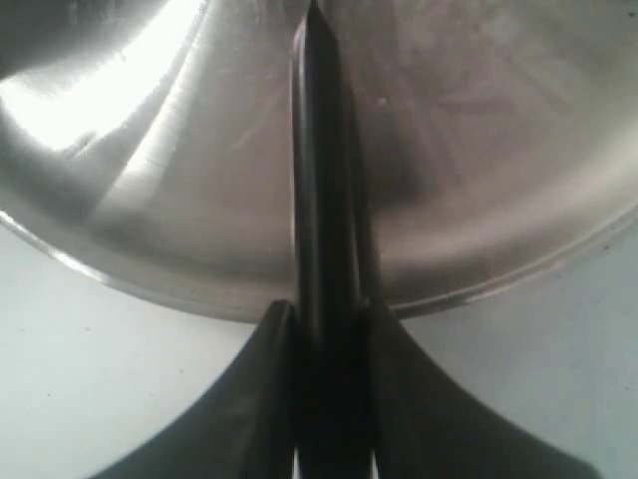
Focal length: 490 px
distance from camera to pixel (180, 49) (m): 0.13
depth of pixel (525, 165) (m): 0.13
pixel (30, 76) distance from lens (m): 0.14
